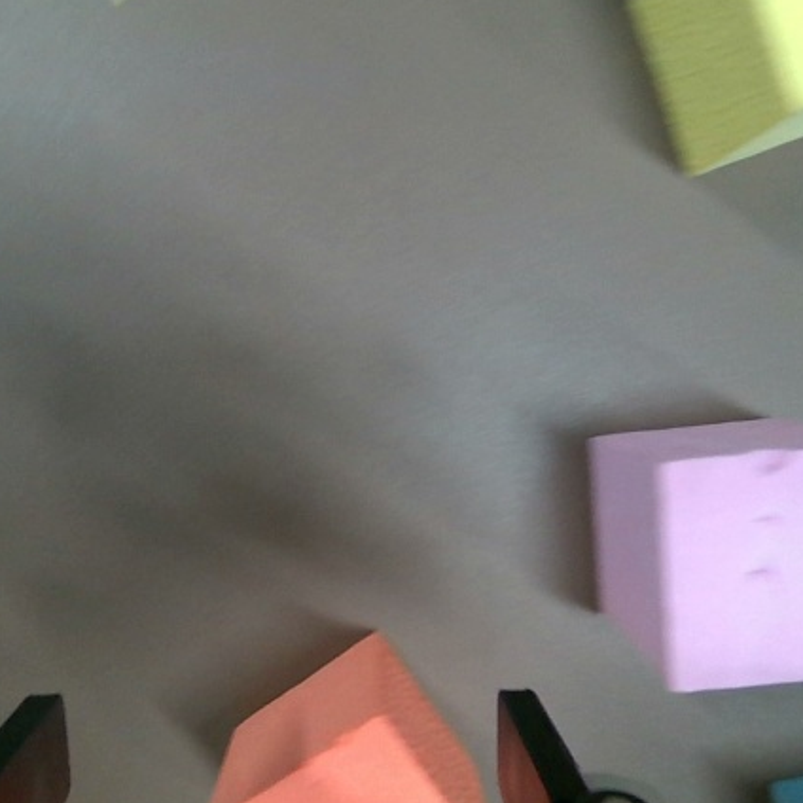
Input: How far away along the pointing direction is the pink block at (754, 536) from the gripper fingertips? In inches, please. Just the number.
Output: 1.1
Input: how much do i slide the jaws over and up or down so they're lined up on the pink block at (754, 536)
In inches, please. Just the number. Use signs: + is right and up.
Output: 4.7, 1.2
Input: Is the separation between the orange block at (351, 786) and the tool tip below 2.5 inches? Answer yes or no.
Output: Yes
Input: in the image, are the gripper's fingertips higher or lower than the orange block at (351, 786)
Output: Higher
